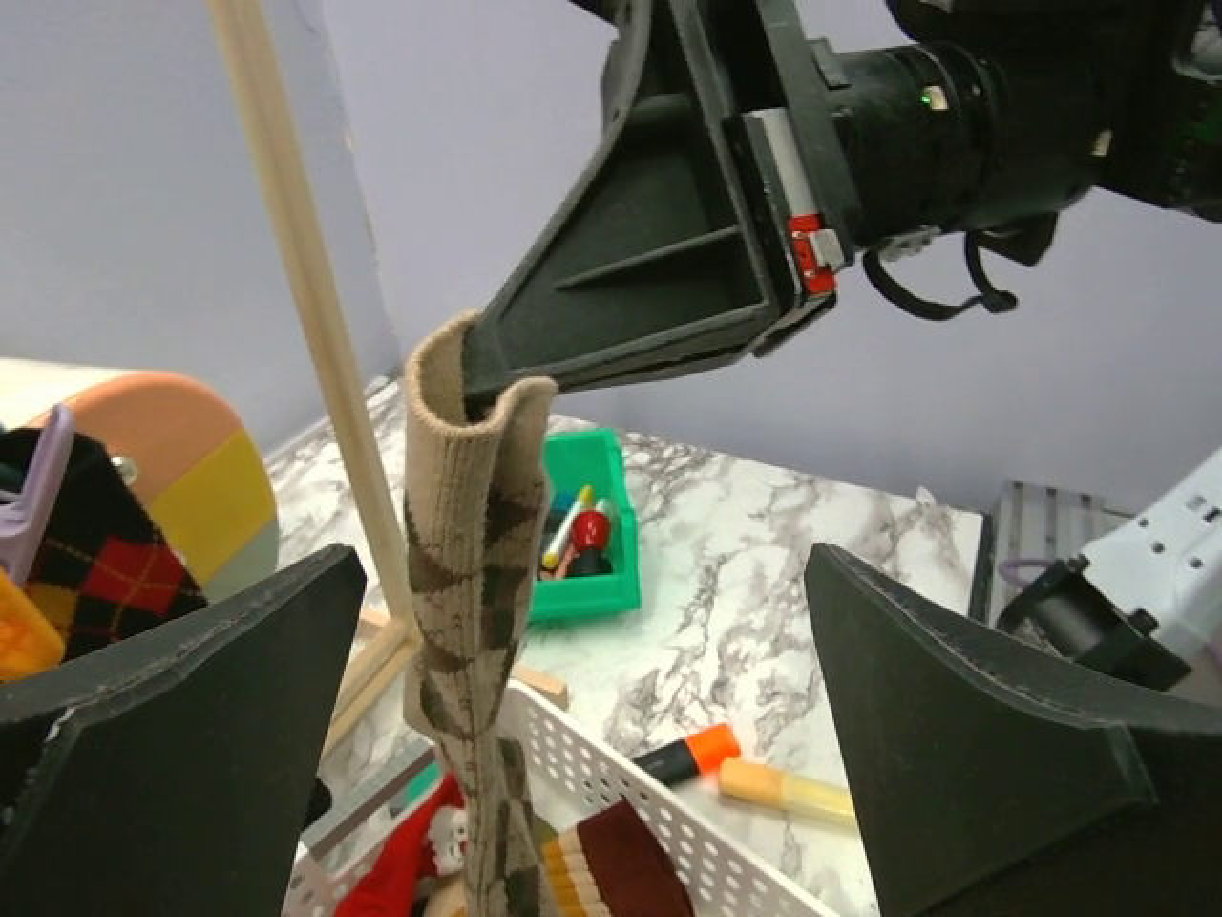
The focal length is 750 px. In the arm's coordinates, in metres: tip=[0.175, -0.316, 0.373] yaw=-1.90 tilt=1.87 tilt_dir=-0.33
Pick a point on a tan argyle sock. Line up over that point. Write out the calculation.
Tan argyle sock: at (468, 574)
Spot straight below the gripper: below the picture
Error right in the picture ≈ -0.027 m
Error up in the picture ≈ 0.012 m
Picture right, in the arm's axes = (cos(yaw), sin(yaw)) = (cos(-1.90), sin(-1.90)) = (-0.323, -0.946)
Picture up, in the arm's axes = (-sin(yaw), cos(yaw)) = (0.946, -0.323)
Move = error right * picture right + error up * picture up = -0.027 * (-0.323, -0.946) + 0.012 * (0.946, -0.323) = (0.020, 0.022) m
Goal = tip + move = (0.175, -0.316) + (0.020, 0.022) = (0.195, -0.294) m
Length of the move = sqrt(0.020^2 + 0.022^2) = 0.030 m
Lined up before moving (within 0.02 m)? 0.030 >= 0.02, so no
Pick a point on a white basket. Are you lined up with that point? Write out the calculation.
White basket: at (625, 768)
Spot straight below the gripper: below the picture
Error right in the picture ≈ 0.002 m
Error up in the picture ≈ 0.142 m
Picture right, in the arm's axes = (cos(yaw), sin(yaw)) = (cos(-1.90), sin(-1.90)) = (-0.323, -0.946)
Picture up, in the arm's axes = (-sin(yaw), cos(yaw)) = (0.946, -0.323)
Move = error right * picture right + error up * picture up = 0.002 * (-0.323, -0.946) + 0.142 * (0.946, -0.323) = (0.134, -0.048) m
Goal = tip + move = (0.175, -0.316) + (0.134, -0.048) = (0.309, -0.364) m
Length of the move = sqrt(0.134^2 + (-0.048)^2) = 0.142 m
Lined up (within 0.02 m)? 0.142 >= 0.02, so no
